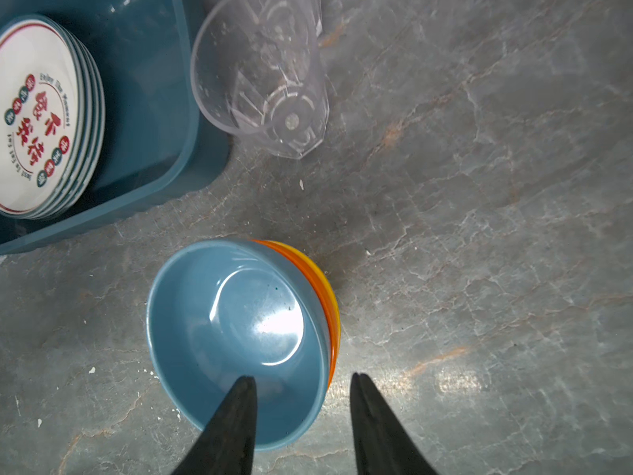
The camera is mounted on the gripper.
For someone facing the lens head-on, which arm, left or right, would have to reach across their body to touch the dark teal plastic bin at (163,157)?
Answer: left
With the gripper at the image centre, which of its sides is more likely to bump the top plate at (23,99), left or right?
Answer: left
